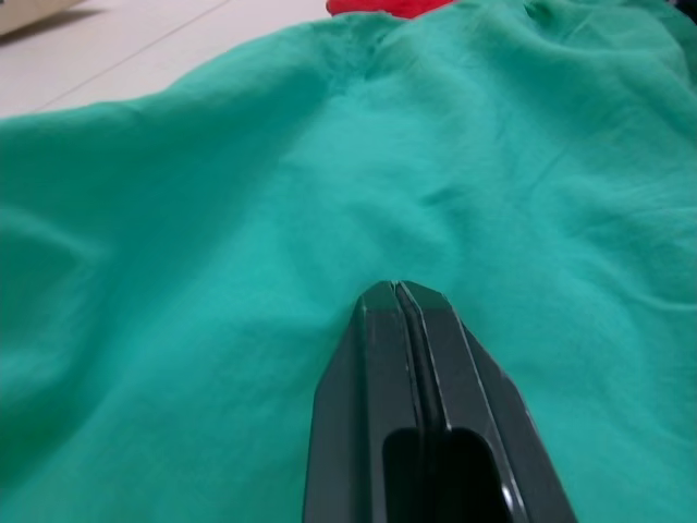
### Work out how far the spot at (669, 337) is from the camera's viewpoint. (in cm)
About 9.3 centimeters

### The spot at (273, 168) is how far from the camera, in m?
About 0.119 meters

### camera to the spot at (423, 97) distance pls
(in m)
About 0.134 meters

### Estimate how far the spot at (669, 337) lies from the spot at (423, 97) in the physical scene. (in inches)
About 3.6 inches

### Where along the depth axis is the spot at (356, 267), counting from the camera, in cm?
About 10.0 centimeters

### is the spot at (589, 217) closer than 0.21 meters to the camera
Yes

